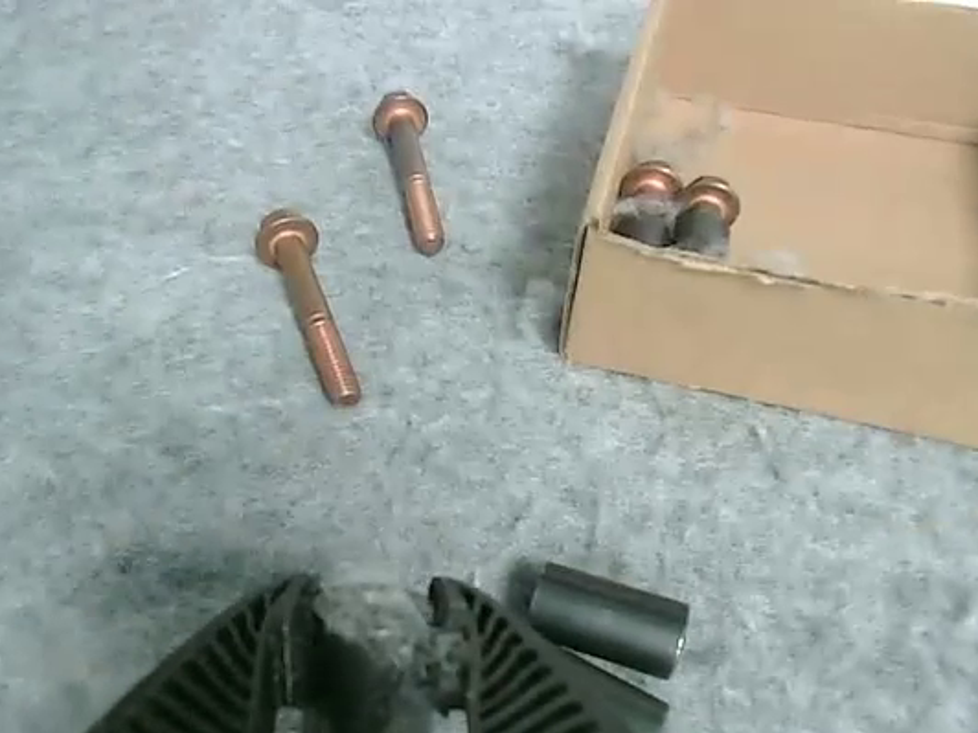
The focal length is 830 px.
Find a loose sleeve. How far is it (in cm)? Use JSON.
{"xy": [609, 620], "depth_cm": 17.9}
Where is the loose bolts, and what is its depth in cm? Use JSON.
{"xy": [311, 305], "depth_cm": 24.6}
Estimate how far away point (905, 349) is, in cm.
20.5
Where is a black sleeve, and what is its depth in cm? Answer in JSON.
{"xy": [361, 726], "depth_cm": 10.5}
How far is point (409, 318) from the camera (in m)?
0.255
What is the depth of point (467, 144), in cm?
31.3
